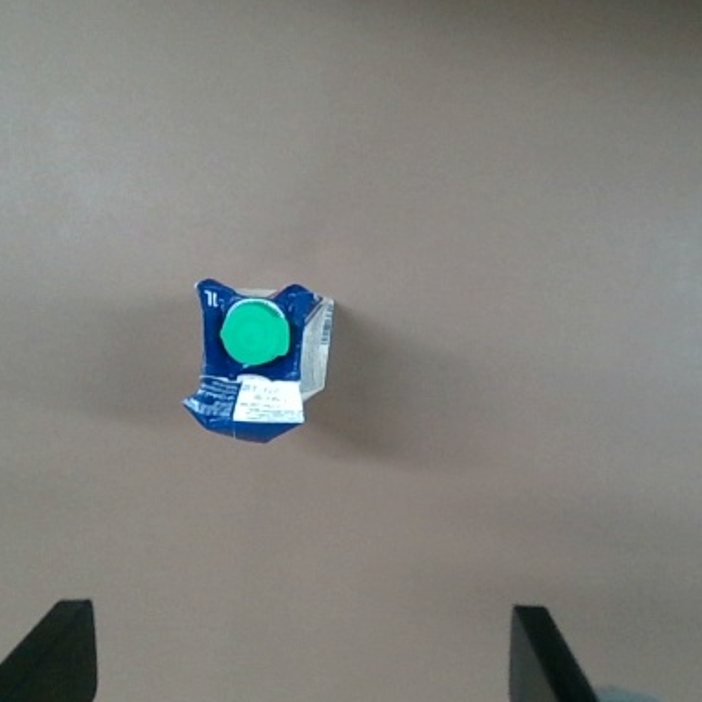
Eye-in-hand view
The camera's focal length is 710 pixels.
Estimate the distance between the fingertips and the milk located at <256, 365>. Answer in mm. Approximately 198 mm
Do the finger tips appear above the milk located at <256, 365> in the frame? No
